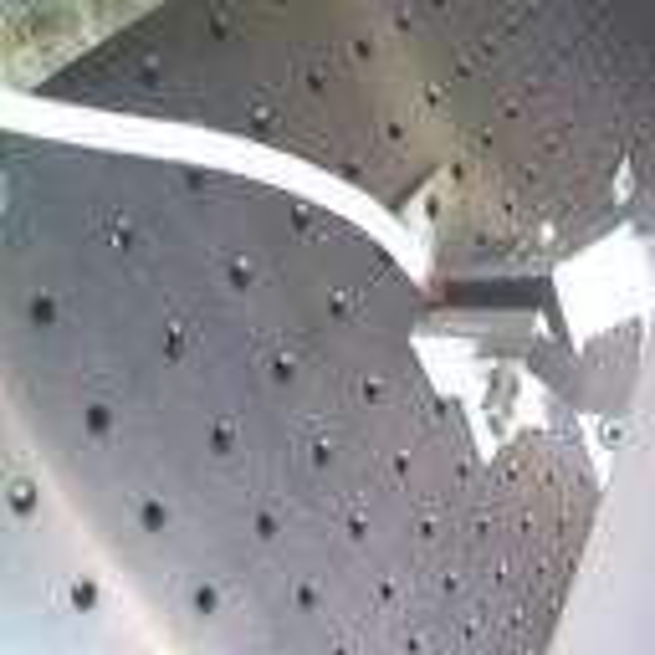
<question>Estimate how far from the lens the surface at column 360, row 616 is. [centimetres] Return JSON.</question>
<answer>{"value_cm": 17.6}</answer>
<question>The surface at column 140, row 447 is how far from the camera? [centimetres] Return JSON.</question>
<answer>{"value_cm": 13.3}</answer>
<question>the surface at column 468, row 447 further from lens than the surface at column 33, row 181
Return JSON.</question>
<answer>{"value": true}</answer>
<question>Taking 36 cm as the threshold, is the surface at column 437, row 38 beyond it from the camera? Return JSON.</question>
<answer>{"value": false}</answer>
